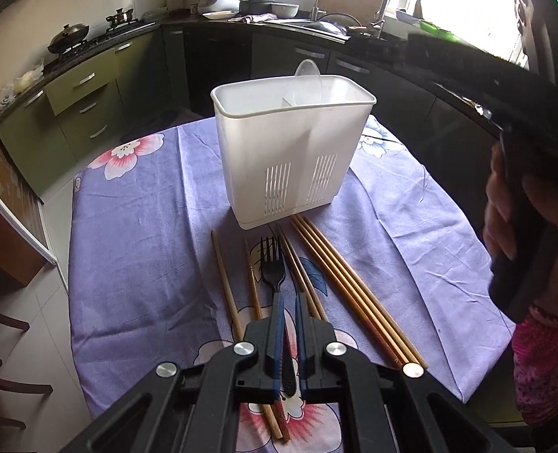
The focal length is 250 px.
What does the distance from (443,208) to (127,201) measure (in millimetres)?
492

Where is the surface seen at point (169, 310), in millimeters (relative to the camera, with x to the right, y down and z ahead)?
(-116, 86, 229)

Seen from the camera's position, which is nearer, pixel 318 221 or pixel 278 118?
pixel 278 118

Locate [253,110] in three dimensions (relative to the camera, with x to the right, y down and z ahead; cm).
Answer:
(-2.5, -11.2, 21.6)

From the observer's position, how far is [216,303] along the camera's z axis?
23.8 centimetres

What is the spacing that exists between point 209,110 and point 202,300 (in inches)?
59.87

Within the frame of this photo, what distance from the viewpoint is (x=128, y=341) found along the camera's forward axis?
204 millimetres

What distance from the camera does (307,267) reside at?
0.881ft

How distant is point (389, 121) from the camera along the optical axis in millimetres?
751

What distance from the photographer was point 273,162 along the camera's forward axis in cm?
21.4

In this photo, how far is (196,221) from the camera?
0.956ft

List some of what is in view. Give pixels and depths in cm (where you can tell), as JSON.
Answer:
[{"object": "worktop", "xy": [141, 234], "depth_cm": 27.9}, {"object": "white holder", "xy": [290, 155], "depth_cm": 21.6}, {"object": "black fork", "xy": [273, 271], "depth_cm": 26.4}, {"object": "clear spoon", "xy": [309, 84]}]

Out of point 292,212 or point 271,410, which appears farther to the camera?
point 292,212

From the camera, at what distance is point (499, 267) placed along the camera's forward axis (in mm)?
102

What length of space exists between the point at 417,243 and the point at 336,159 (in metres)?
0.166

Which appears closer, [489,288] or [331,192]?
[489,288]

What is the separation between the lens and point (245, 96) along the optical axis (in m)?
0.203

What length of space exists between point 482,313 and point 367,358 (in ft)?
1.034
